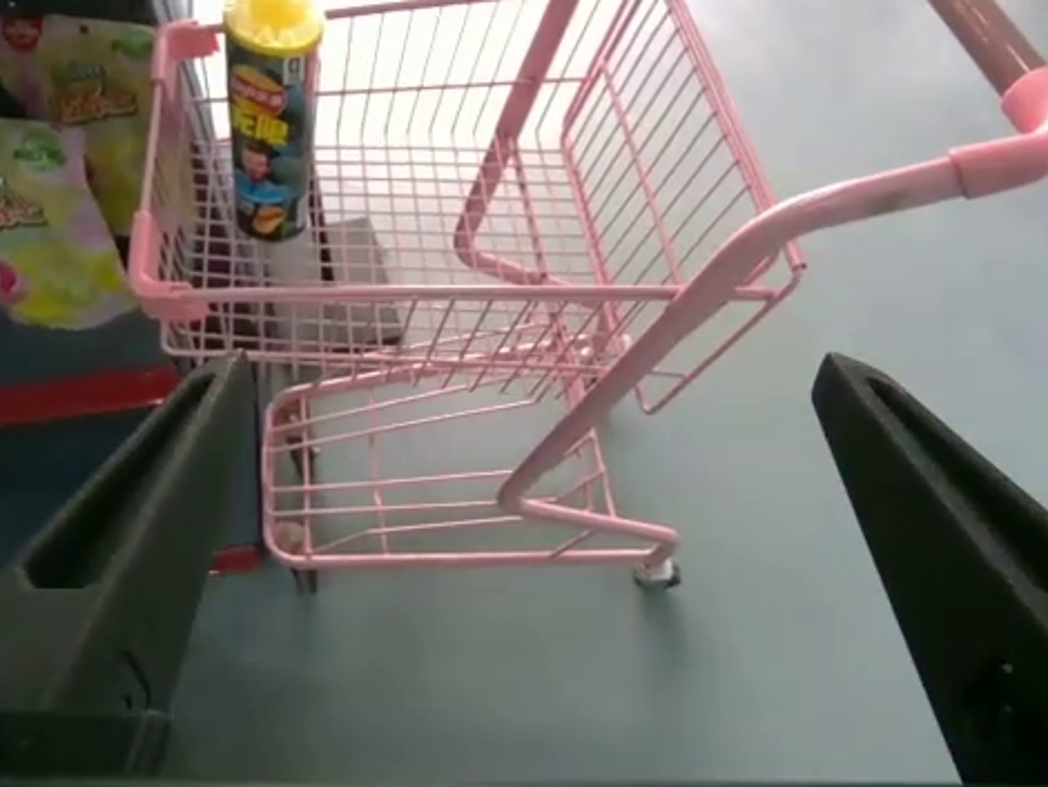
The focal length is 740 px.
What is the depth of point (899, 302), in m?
1.60
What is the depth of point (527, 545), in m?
1.21
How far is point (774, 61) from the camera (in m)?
2.00
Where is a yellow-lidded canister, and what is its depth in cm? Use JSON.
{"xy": [262, 45], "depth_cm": 50.9}
